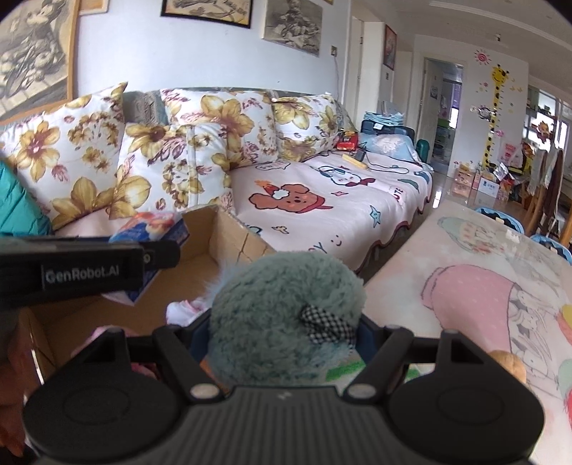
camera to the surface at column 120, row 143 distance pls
About 635 millimeters
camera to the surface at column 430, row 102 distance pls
About 3207 millimeters
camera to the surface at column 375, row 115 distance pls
About 1619 millimeters
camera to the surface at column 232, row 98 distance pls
About 865 millimeters
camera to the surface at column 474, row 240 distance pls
About 517 millimeters
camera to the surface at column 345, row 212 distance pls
About 743 millimeters
